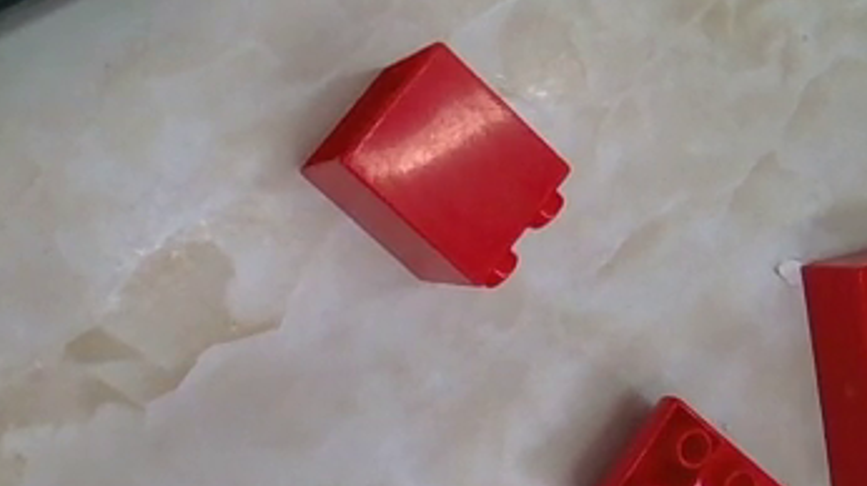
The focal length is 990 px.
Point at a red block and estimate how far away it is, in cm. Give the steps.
Position in the image: (429, 164)
Edges: (382, 245), (505, 107)
Size in the image = √((505 - 382)² + (245 - 107)²) = 185 px
True size ≈ 3.9 cm
Depth = focal length · true size / size in the image = 990 · 3.9 / 185 = 20.9 cm
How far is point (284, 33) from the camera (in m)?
0.217
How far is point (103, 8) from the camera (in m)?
0.207
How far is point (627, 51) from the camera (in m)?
0.237
